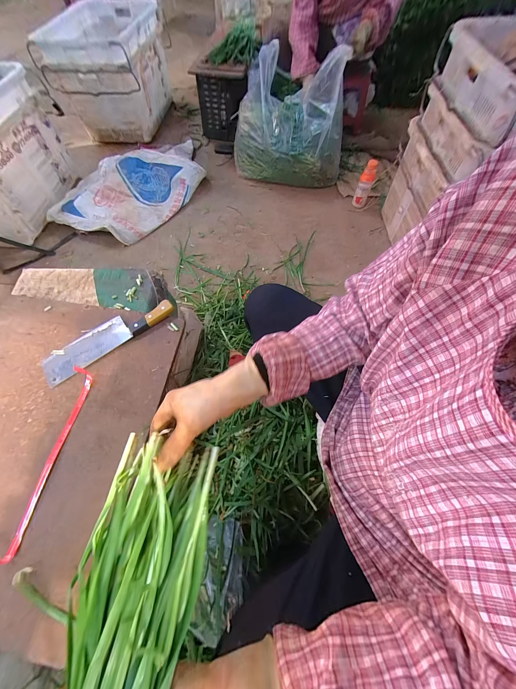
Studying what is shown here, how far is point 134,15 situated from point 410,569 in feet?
7.926

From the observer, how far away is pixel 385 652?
0.209 meters

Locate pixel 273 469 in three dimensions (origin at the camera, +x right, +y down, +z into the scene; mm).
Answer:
(34, 263, 510)

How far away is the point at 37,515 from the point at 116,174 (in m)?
1.398

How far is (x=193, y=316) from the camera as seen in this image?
2.505 feet

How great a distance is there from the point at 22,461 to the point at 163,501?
13.19 inches

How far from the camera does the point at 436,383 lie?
0.741 feet

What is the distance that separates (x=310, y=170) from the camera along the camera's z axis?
1138mm

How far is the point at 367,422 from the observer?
0.343 metres

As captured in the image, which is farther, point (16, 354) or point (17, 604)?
point (16, 354)

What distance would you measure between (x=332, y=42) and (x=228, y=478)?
5.837ft

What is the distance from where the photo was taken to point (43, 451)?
0.412 metres

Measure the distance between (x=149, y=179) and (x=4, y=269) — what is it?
76.0cm

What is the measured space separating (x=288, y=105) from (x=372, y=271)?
1191 millimetres

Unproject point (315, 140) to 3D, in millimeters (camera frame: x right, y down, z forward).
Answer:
(256, -900, 1070)

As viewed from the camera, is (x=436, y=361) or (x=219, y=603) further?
(x=219, y=603)

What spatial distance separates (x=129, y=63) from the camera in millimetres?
1149

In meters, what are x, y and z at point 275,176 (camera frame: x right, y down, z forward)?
(0.086, -0.823, 1.187)

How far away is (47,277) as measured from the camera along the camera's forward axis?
0.574 meters

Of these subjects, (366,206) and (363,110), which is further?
(363,110)

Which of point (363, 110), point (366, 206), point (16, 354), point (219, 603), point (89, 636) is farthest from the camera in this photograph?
point (363, 110)

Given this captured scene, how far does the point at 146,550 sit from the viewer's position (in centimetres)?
22.5

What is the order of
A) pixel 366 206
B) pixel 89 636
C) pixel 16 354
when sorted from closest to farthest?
pixel 89 636 < pixel 16 354 < pixel 366 206
